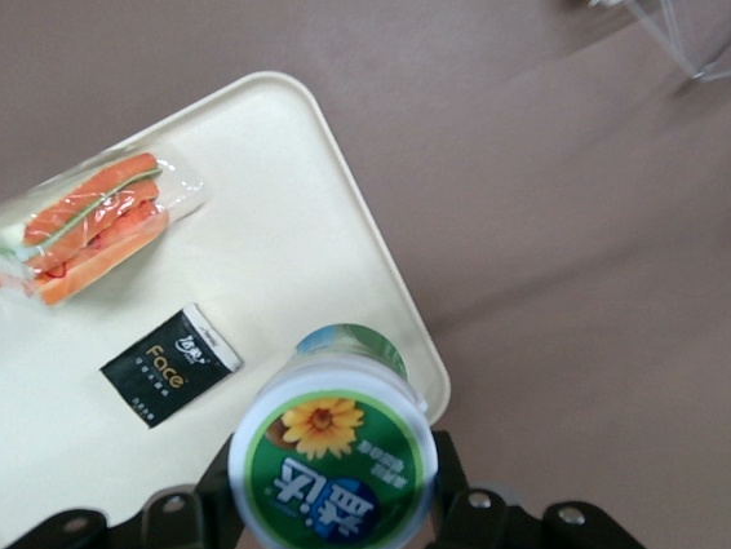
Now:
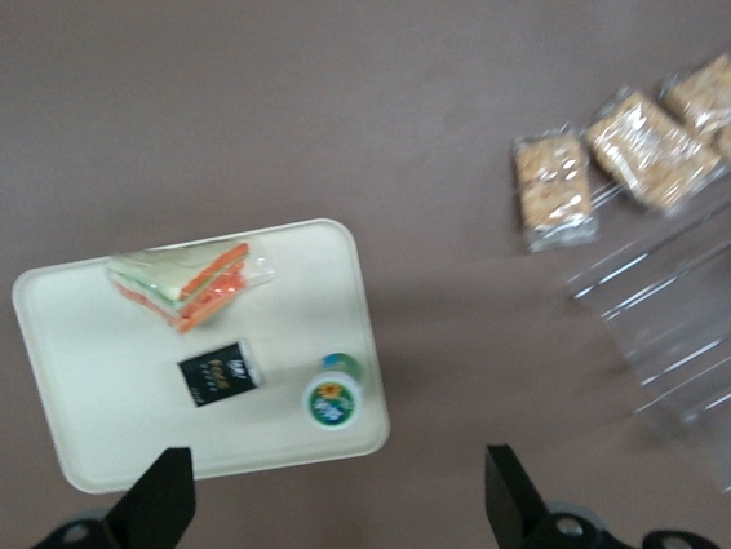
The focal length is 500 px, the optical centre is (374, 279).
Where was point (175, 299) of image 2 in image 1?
[15, 244]
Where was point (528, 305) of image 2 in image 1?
[614, 126]
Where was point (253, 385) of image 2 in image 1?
[227, 370]
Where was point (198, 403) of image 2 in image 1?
[149, 421]
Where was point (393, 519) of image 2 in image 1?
hidden
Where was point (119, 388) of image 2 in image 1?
[35, 431]
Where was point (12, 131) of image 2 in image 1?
out of view
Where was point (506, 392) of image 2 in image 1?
[613, 273]
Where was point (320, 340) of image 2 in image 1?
[309, 273]
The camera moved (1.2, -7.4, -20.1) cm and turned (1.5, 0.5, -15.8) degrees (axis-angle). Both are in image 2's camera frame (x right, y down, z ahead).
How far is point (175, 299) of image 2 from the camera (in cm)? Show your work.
Same point in image 1: (15, 244)
Lens distortion: small
Without the rotation = (15, 244) rotated by (-1.5, -0.5, 15.8) degrees = (31, 160)
Parallax in x = 31 − 175 = -144 px
Pixels from centre = 31 − 374 = -343 px
Depth = (focal length × move right − pixels from centre × move ahead) / parallax = (500 × 1.2 − (-343) × (-20.1)) / (-144) = (600 − 6894.3) / (-144) = -6294.3 / (-144) = 43.7 cm
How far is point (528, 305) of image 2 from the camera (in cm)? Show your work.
Same point in image 1: (614, 126)
Lens distortion: small
Without the rotation = (614, 126) rotated by (-1.5, -0.5, 15.8) degrees = (638, 210)
Parallax in x = 638 − 528 = 110 px
Pixels from centre = 638 − 374 = 264 px
Depth = (focal length × move right − pixels from centre × move ahead) / parallax = (500 × 1.2 − 264 × (-20.1)) / 110 = (600 − (-5306.4)) / 110 = 5906.4 / 110 = 53.7 cm
